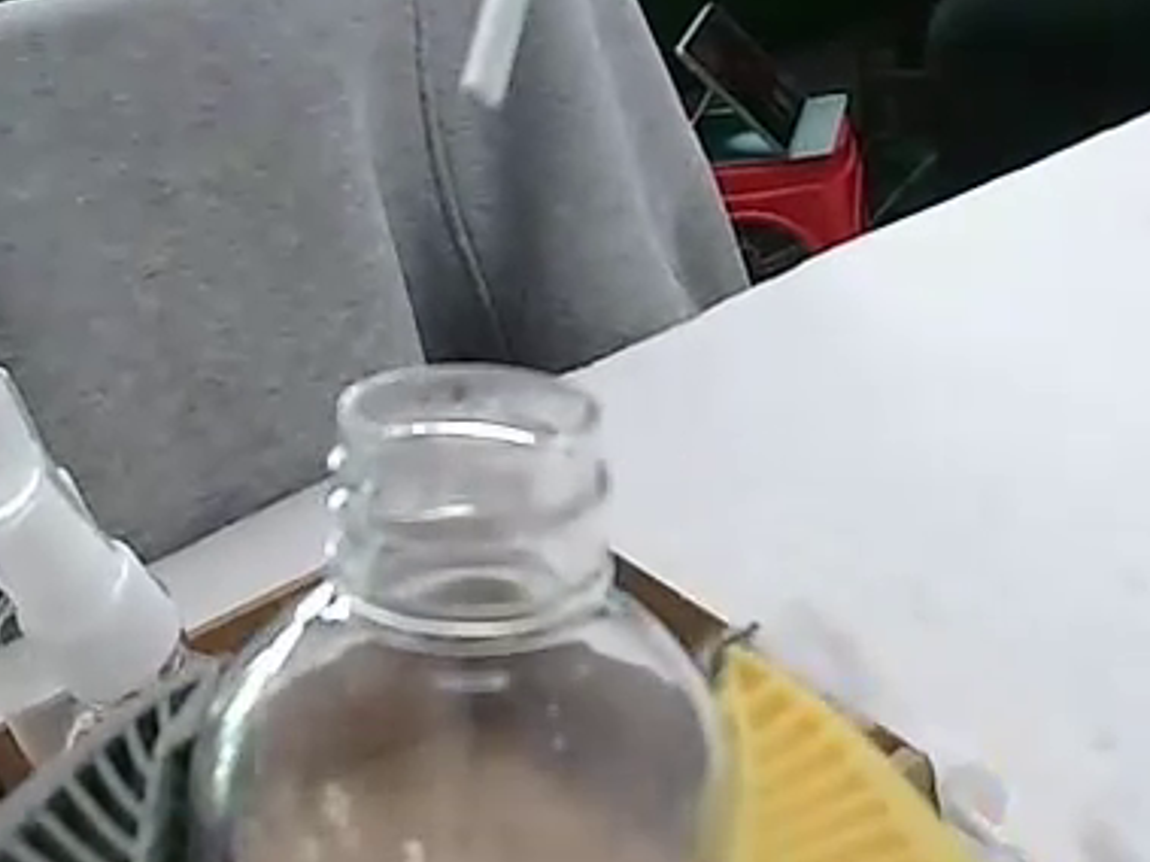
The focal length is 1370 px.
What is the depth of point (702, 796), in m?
0.100
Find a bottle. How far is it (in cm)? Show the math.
Position in the image: (459, 784)
Endpoints: (195, 764), (720, 764)
Size in the image = 720 - 195 = 525 px
Actual size: about 3.9 cm
Depth = focal length * actual size / size in the image = 1370 * 3.9 / 525 = 10.2 cm
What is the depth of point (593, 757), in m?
0.097
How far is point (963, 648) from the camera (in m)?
0.345
